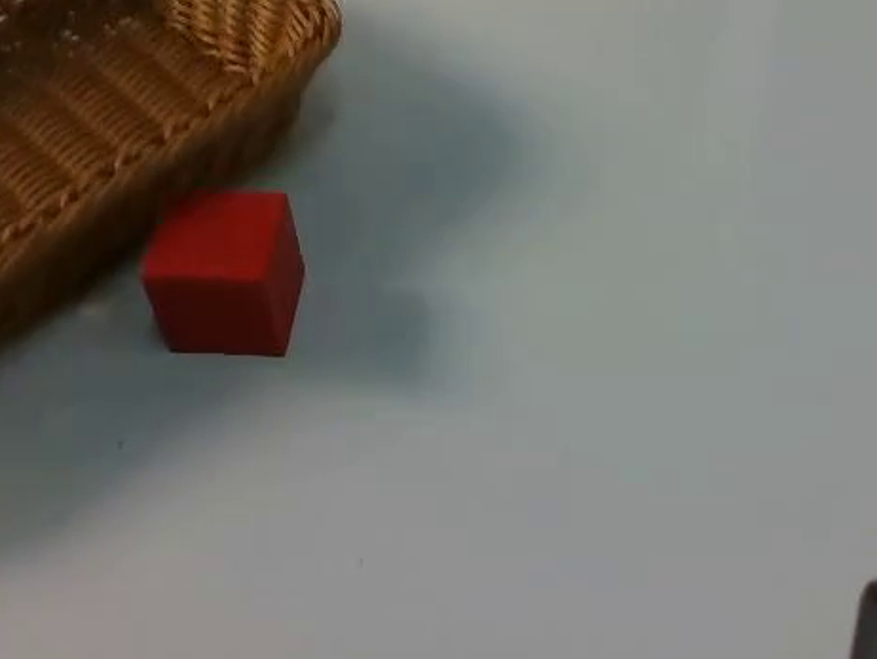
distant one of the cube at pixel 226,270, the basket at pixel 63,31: the basket
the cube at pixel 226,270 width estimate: 2.7 in
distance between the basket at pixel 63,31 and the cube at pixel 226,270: 9.5 in
